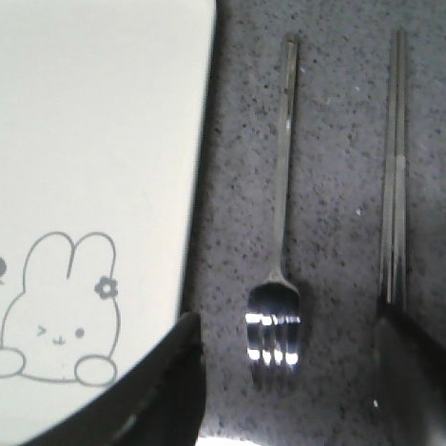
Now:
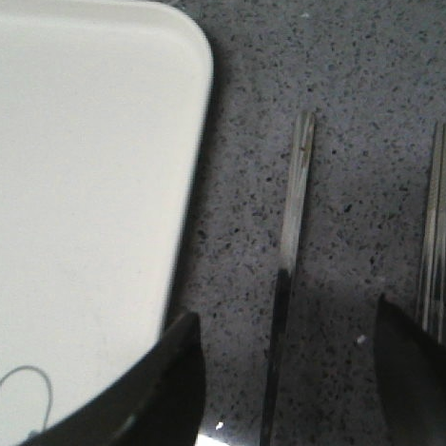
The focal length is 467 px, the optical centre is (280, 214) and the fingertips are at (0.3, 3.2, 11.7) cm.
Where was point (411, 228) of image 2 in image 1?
[378, 110]
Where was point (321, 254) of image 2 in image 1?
[310, 135]
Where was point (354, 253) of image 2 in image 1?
[335, 133]
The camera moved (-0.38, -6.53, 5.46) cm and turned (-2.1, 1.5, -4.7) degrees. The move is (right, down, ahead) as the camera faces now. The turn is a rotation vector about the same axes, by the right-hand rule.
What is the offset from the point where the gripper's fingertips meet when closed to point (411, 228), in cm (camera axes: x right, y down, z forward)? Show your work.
Match in image 1: (378, 110)
Lens distortion: small
Corrected for the turn = (378, 110) rotated by (2.1, -1.5, 4.7) degrees = (375, 100)
Parallax in y = 100 - 228 = -128 px
Pixels from centre = 100 - 214 = -114 px
Depth = (focal length × move down - pixels from centre × move ahead) / parallax = (467 × (-6.53) - (-114) × 5.46) / (-128) = (-3049.51 - (-622.44)) / (-128) = -2427.07 / (-128) = 19.0 cm
Right of the camera = (x - centre x) × depth / focal length = (411 - 280) × 19.0 / 467 = 5.3 cm
Down from the camera = (y - centre y) × depth / focal length = (228 - 214) × 19.0 / 467 = 0.6 cm
Offset = (right, down, depth) - fingertips = (5.3, 0.6, 19.0) - (0.3, 3.2, 11.7) = (5.0, -2.6, 7.3) cm
Between the fingers? no
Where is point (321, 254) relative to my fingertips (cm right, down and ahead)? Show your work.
Match in image 1: (310, 135)
Lens distortion: small
Corrected for the turn = (310, 135) rotated by (2.1, -1.5, 4.7) degrees = (305, 120)
Parallax in y = 120 - 254 = -134 px
Pixels from centre = 120 - 214 = -94 px
Depth = (focal length × move down - pixels from centre × move ahead) / parallax = (467 × (-6.53) - (-94) × 5.46) / (-134) = (-3049.51 - (-513.24)) / (-134) = -2536.27 / (-134) = 18.9 cm
Right of the camera = (x - centre x) × depth / focal length = (321 - 280) × 18.9 / 467 = 1.7 cm
Down from the camera = (y - centre y) × depth / focal length = (254 - 214) × 18.9 / 467 = 1.6 cm
Offset = (right, down, depth) - fingertips = (1.7, 1.6, 18.9) - (0.3, 3.2, 11.7) = (1.4, -1.6, 7.2) cm
Between the fingers? no
